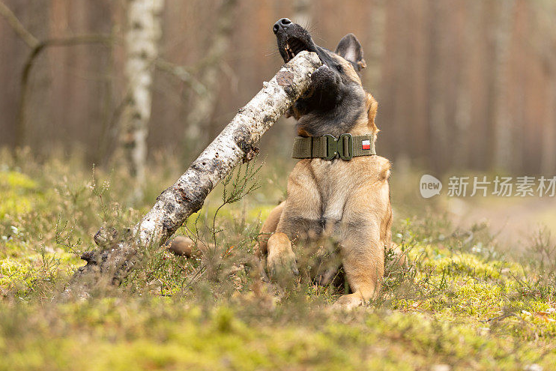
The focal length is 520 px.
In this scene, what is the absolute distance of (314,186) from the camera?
3.92 meters

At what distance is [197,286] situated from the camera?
331 cm

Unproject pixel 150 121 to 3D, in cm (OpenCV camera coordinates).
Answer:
(-314, -158, 1295)

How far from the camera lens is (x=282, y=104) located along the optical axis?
3782 mm

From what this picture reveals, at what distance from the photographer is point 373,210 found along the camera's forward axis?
380cm

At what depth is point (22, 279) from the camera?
149 inches

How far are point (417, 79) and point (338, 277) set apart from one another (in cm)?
1789

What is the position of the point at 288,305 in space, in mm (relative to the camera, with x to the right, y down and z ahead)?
(52, 619, 2710)

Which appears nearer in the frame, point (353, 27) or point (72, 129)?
point (72, 129)

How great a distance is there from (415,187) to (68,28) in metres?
8.47

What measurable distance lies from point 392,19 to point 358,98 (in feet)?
53.9

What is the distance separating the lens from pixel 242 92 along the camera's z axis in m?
14.8

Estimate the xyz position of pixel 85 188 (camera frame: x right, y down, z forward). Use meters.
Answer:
(-1.94, 0.03, 5.34)

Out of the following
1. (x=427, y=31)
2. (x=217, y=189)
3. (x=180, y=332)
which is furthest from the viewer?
(x=427, y=31)

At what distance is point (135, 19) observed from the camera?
26.9 feet

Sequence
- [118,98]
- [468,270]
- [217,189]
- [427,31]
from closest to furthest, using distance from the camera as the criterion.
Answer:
1. [468,270]
2. [217,189]
3. [118,98]
4. [427,31]

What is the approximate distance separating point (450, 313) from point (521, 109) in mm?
27919

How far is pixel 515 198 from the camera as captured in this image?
682 inches

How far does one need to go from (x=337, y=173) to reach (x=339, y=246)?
0.55 m

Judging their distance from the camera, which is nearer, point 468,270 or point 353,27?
point 468,270

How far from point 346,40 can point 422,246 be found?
89.8 inches

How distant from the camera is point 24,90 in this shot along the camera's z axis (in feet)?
27.1

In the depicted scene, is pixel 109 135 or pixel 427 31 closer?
pixel 109 135
